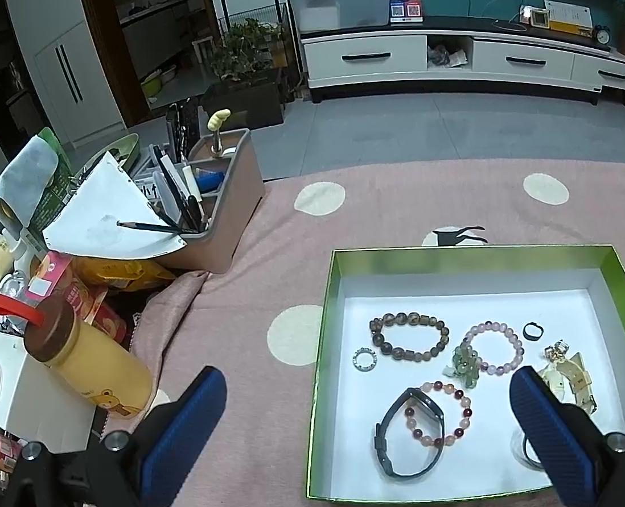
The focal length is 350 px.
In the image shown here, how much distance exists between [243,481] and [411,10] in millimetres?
1877

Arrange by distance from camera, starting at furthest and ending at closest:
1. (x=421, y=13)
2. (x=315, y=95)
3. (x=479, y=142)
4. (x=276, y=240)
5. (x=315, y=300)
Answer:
(x=315, y=95)
(x=421, y=13)
(x=479, y=142)
(x=276, y=240)
(x=315, y=300)

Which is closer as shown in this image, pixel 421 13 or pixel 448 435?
pixel 448 435

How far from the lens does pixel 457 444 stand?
0.766 feet

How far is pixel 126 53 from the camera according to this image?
2.025m

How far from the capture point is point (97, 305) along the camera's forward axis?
341mm

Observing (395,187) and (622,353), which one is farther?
(395,187)

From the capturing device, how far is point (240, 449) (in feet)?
0.890

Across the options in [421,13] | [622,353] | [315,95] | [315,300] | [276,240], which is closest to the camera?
[622,353]

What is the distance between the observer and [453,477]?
21.6 centimetres

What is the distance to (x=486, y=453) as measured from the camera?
0.726 feet

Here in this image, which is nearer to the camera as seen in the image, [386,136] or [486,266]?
[486,266]

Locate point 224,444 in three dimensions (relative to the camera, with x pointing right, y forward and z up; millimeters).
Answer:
(-86, 276, -170)

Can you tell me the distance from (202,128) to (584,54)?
2.181 meters

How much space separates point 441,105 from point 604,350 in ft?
5.210

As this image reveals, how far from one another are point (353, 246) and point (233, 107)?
57.31 inches

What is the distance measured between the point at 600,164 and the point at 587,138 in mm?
1223

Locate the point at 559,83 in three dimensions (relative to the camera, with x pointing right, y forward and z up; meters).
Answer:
(1.300, 1.393, 0.972)

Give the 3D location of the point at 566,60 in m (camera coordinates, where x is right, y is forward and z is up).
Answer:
(1.294, 1.282, 1.073)

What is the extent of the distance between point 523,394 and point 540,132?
166.6cm

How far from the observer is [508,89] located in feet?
5.013

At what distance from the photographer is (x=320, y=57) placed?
5.042 ft

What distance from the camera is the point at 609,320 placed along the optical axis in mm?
241
